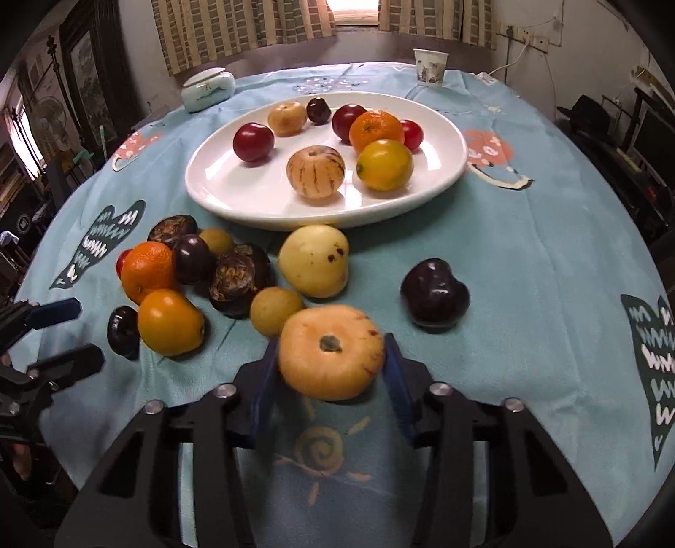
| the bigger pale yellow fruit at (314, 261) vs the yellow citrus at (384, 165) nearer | The bigger pale yellow fruit. |
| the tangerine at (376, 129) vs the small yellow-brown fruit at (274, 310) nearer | The small yellow-brown fruit. |
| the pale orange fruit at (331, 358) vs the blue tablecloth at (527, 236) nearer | The pale orange fruit. |
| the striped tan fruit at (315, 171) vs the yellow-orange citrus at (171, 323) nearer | The yellow-orange citrus. |
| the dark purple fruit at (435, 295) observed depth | 11.5 centimetres. |
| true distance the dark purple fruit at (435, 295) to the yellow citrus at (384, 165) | 9.4 centimetres. |
